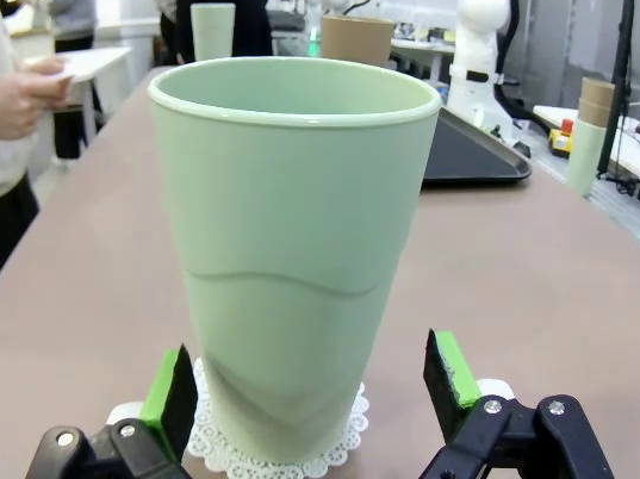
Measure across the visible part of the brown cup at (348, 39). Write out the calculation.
True size ~ 7.7 cm
Edges: (321, 36), (390, 44)
Size in pixels = sqrt((390 - 321)**2 + (44 - 36)**2) = 69 px
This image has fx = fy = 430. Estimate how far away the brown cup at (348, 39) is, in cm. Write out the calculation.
Depth = focal length * true size / size in pixels = 430 * 7.7 / 69 = 48.0 cm
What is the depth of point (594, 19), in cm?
249.4
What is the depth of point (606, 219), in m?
0.39
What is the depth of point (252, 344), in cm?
12.6
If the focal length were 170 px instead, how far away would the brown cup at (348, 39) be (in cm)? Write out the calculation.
Depth = focal length * true size / size in pixels = 170 * 7.7 / 69 = 19.0 cm
